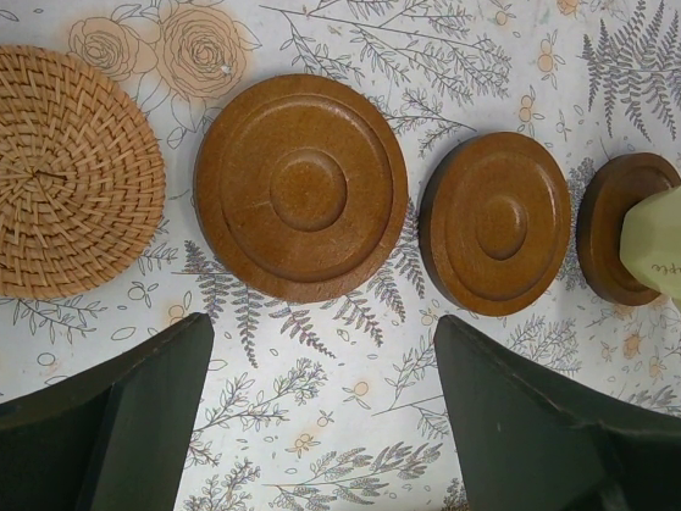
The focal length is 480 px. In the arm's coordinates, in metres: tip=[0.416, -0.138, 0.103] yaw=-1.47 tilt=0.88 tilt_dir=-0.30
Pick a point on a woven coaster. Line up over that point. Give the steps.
Woven coaster: at (53, 172)
Spot straight below the gripper: (249, 291)
Gap right in the image ≈ -0.079 m
Gap up in the image ≈ 0.052 m
Image right, in the arm's axes = (cos(yaw), sin(yaw)) = (cos(-1.47), sin(-1.47)) = (0.101, -0.995)
Image up, in the arm's axes = (-sin(yaw), cos(yaw)) = (0.995, 0.101)
Move = gap right × image right + gap up × image up = -0.079 × (0.101, -0.995) + 0.052 × (0.995, 0.101) = (0.044, 0.084) m
Goal = tip + move = (0.416, -0.138) + (0.044, 0.084) = (0.460, -0.054) m
Length of the move = √(0.044² + 0.084²) = 0.095 m
Lined up before moving (within 0.02 m)? 0.095 ≥ 0.02, so no
